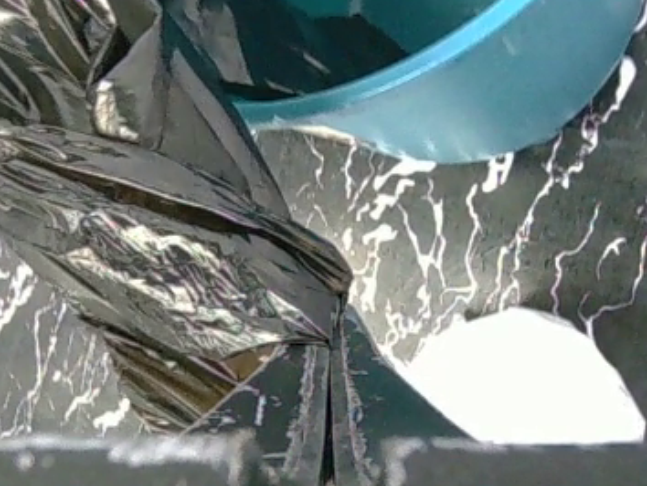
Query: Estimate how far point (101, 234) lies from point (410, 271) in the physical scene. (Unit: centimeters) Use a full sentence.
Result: As the crow flies, point (410, 271) to point (101, 234) is 36.4 cm.
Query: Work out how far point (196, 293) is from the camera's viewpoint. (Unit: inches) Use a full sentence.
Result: The depth of point (196, 293) is 4.8 in.
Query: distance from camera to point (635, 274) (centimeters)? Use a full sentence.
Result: The z-distance from the camera to point (635, 274) is 41.5 cm.
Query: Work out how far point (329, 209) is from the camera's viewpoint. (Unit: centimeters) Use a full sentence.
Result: From the lens, point (329, 209) is about 49.8 cm away.
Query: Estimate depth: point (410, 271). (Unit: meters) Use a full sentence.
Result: Along the camera's viewing axis, point (410, 271) is 0.473 m out.
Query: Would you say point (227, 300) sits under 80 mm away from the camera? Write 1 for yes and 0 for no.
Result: 0
